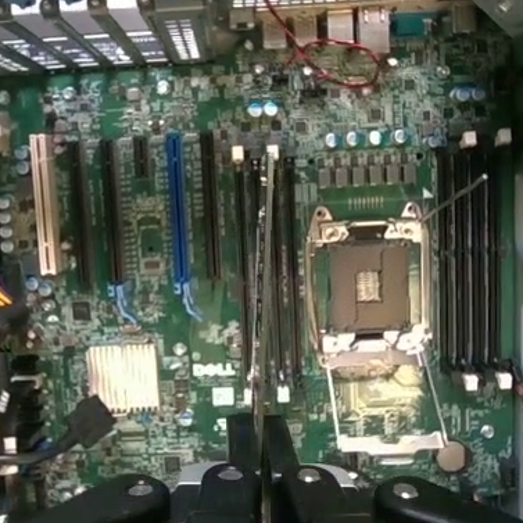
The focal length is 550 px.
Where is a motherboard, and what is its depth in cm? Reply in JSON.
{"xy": [136, 174], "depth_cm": 33.5}
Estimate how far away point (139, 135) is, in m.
0.342
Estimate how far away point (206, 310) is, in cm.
35.1
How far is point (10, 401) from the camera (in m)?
0.330
